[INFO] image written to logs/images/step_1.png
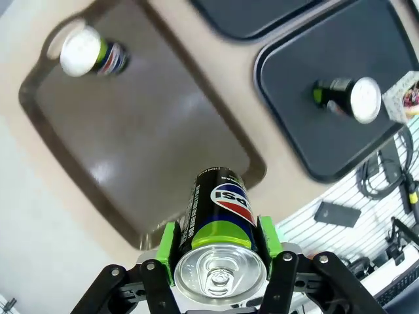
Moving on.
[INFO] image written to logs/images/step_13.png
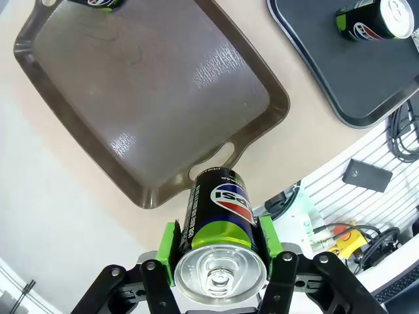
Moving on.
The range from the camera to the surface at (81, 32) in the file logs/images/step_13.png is 286 millimeters.
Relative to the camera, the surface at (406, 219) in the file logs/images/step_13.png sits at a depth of 571 millimeters.
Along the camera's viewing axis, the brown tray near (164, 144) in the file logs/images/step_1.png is 376 millimeters out.
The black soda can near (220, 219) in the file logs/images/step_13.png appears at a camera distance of 120 millimeters.
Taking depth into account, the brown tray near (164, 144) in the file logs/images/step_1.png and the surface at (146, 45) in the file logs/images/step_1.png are 160 millimeters apart.
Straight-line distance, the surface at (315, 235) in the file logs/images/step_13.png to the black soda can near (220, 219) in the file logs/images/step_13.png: 513 millimeters.
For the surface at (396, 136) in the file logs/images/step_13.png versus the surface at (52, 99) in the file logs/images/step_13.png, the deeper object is the surface at (396, 136) in the file logs/images/step_13.png.
